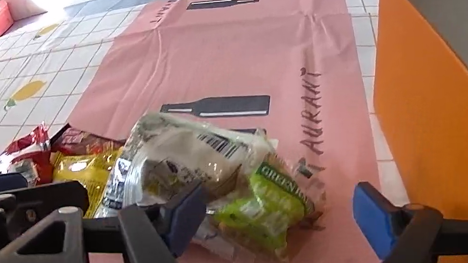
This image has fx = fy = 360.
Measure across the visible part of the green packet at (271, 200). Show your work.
Real size ≈ 4.4 cm
Edges: (244, 242), (288, 175)
Size in the image = √((288 - 244)² + (242 - 175)²) = 80 px
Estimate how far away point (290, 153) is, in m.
0.262
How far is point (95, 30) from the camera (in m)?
0.465
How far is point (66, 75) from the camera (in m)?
0.385
